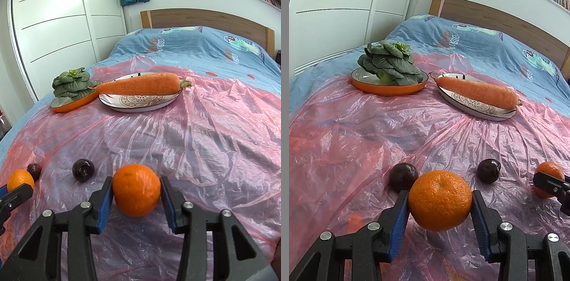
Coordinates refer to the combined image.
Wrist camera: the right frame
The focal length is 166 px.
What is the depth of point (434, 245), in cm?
12.0
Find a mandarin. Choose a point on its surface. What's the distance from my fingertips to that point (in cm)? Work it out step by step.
Where the fingertips would meet: at (438, 195), depth ≈ 13.1 cm
Mandarin: at (440, 200), depth ≈ 9.7 cm
Forward = object depth - fingertip depth = 9.7 - 13.1 = -3.4 cm
Right of the fingertips ≈ 0.1 cm
Down from the fingertips ≈ -0.5 cm
Straight-line distance = sqrt(forward^2 + right^2 + down^2) = sqrt((-3.4)^2 + 0.1^2 + (-0.5)^2) = 3.4 cm
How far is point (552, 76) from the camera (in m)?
0.93
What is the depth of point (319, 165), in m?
0.13
